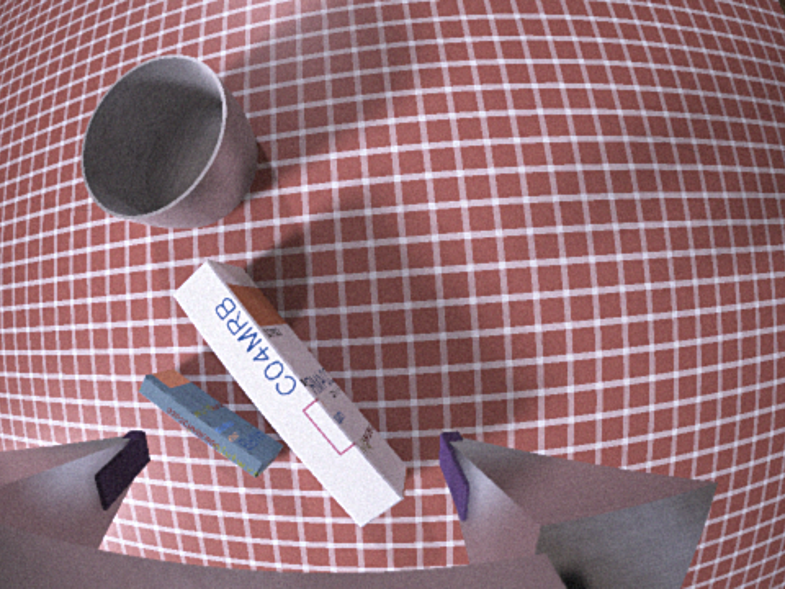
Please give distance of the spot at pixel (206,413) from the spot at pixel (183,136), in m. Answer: 0.13 m
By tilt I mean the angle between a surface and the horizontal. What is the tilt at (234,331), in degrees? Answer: 0°
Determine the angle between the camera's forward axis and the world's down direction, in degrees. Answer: 4°
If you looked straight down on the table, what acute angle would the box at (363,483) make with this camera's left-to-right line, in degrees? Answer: 49°
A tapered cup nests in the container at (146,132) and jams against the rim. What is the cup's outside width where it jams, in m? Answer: 0.07 m
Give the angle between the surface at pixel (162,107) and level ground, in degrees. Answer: 82°
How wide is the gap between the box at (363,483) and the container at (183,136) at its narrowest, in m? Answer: 0.02 m
